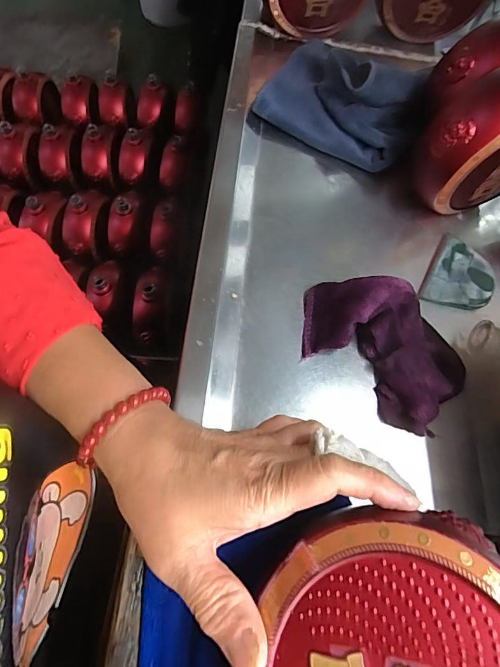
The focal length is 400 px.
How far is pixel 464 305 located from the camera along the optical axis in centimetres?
36.7

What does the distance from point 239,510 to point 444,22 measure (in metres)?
0.631

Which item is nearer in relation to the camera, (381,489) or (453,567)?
(453,567)

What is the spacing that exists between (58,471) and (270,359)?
0.172 m

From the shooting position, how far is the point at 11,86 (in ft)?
2.608

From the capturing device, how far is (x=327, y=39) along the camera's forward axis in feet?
1.605

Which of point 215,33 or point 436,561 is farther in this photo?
point 215,33

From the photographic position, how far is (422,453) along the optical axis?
0.319 meters

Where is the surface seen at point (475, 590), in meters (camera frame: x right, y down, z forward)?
(0.090, 0.102, 0.172)

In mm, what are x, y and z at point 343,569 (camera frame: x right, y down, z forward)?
(40, 101, 184)

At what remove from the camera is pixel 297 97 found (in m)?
0.436

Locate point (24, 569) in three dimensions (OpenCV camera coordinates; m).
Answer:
(-0.123, 0.128, 0.227)

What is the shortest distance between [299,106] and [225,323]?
0.279 metres

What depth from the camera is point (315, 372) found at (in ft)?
1.095

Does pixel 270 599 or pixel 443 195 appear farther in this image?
pixel 443 195

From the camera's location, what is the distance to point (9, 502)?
0.687ft

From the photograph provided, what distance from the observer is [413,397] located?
31.2 centimetres

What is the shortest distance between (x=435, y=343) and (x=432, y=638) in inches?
8.79

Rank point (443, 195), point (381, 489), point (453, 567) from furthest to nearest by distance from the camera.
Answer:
point (443, 195) → point (381, 489) → point (453, 567)

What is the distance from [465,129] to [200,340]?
271 mm

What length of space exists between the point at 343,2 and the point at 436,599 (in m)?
0.579

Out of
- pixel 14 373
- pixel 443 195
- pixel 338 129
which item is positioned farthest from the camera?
pixel 338 129

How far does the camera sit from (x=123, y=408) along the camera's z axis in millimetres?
221
